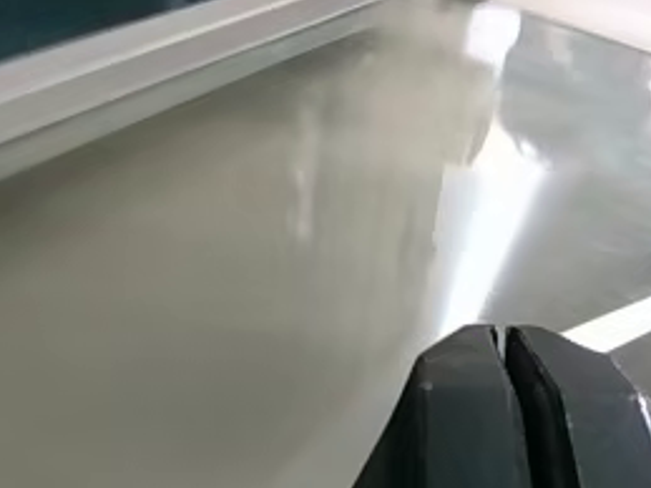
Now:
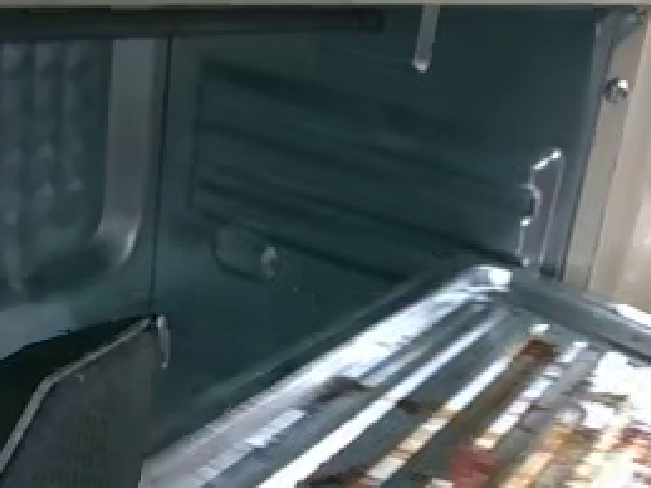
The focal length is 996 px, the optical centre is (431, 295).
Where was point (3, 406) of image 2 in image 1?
on the gripper
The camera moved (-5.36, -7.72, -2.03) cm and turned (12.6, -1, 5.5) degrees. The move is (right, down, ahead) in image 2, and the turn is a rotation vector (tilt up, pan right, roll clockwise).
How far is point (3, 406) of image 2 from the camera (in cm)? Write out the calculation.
Match in image 1: it moves with the camera, so can't triangulate
Depth ≈ 7.8 cm
